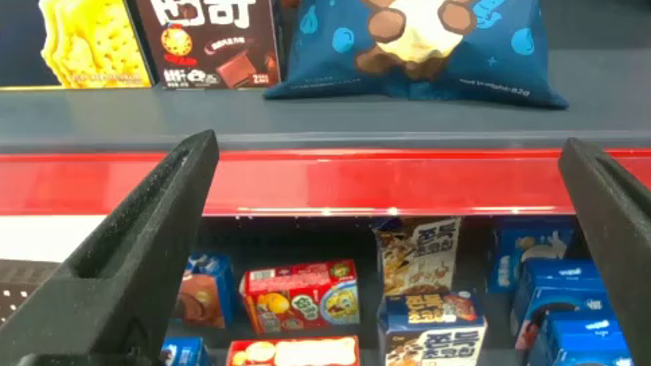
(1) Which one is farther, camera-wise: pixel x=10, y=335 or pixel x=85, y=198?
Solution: Pixel x=85, y=198
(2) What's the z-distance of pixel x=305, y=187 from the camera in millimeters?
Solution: 265 mm
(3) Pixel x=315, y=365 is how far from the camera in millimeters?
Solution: 465 mm
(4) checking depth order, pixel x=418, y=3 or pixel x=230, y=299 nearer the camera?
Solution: Pixel x=418, y=3
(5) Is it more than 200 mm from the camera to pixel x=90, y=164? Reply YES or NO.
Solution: YES
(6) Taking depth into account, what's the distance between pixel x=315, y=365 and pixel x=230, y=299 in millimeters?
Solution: 163 mm
